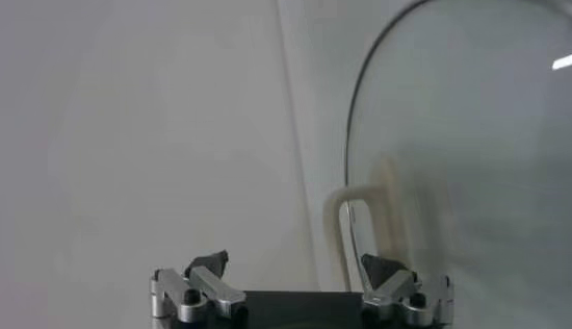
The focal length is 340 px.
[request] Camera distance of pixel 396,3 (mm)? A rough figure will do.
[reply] 235 mm
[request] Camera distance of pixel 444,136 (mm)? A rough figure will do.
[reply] 210 mm
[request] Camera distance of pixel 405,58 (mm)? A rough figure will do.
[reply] 237 mm
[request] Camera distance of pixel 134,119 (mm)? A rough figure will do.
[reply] 546 mm
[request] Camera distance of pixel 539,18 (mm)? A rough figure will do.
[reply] 146 mm
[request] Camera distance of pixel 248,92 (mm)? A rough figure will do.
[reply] 572 mm
